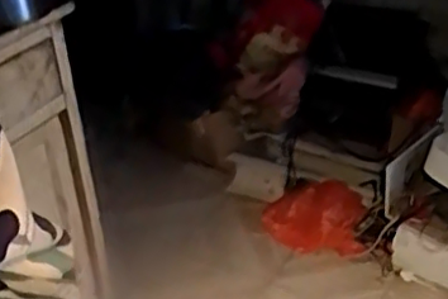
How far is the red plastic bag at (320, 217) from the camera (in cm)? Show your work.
Opposite edges: (261, 216), (364, 216)
True size ≈ 26.4 cm
Size in pixels = 364 - 261 = 103 px
Focal length ≈ 730 px
Depth = focal length · true size / size in pixels = 730 · 26.4 / 103 = 187.1 cm
